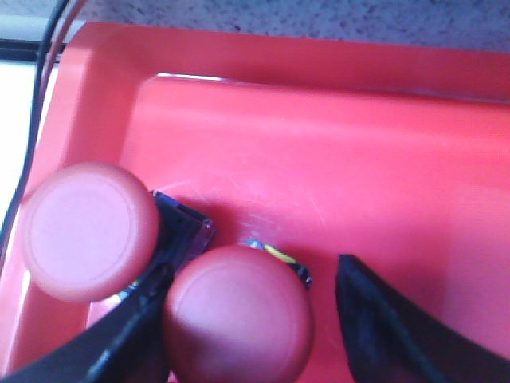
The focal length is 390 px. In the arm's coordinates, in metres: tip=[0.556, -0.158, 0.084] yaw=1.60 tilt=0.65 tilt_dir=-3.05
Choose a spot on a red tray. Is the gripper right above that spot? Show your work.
Red tray: pixel (311, 151)
Going straight down, the gripper lands at: (262, 290)
Gap right in the picture ≈ 0.023 m
Gap up in the picture ≈ 0.063 m
Picture right, in the arm's axes = (cos(yaw), sin(yaw)) = (cos(1.60), sin(1.60)) = (-0.029, 1.000)
Picture up, in the arm's axes = (-sin(yaw), cos(yaw)) = (-1.000, -0.029)
Move = gap right · picture right + gap up · picture up = 0.023 · (-0.029, 1.000) + 0.063 · (-1.000, -0.029) = (-0.064, 0.021) m
Target = tip + move = (0.556, -0.158) + (-0.064, 0.021) = (0.492, -0.137) m
Distance to move = √((-0.064)² + 0.021²) = 0.067 m
Lined up (within 0.02 m)? 0.067 ≥ 0.02, so no
